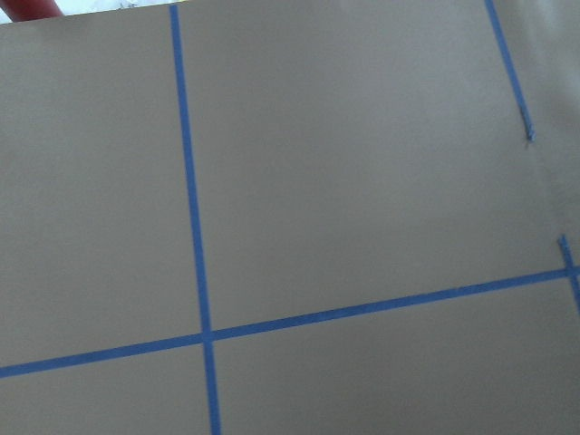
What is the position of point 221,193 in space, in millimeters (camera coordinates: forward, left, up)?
(467, 76, 29)

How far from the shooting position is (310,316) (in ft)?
1.444

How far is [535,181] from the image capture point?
1.603ft

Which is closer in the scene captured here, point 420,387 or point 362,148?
point 420,387

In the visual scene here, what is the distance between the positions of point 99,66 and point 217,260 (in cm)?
27.2

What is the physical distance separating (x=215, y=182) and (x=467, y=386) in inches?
13.45

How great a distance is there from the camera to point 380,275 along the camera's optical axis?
454 millimetres

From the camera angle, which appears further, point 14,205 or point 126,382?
point 14,205

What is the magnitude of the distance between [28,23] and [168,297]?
1.232 ft

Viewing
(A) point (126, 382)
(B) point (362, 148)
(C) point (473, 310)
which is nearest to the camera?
(A) point (126, 382)

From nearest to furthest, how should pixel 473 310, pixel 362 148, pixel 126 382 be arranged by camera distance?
pixel 126 382 → pixel 473 310 → pixel 362 148

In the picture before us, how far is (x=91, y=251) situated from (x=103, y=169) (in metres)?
0.091

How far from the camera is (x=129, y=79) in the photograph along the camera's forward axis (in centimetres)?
49.4

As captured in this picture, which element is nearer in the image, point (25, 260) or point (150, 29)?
point (25, 260)

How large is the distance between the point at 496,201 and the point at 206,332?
352mm

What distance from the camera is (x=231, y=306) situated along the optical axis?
0.439 metres

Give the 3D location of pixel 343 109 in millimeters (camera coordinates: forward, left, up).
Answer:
(498, -63, 131)

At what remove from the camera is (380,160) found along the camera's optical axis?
0.485 m

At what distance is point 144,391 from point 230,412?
0.087 m

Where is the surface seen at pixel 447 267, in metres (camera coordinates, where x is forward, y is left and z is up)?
(0.460, -0.171, -0.052)

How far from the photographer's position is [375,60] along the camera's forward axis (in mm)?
516

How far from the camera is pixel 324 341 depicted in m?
0.435

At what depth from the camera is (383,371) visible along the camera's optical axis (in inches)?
16.97
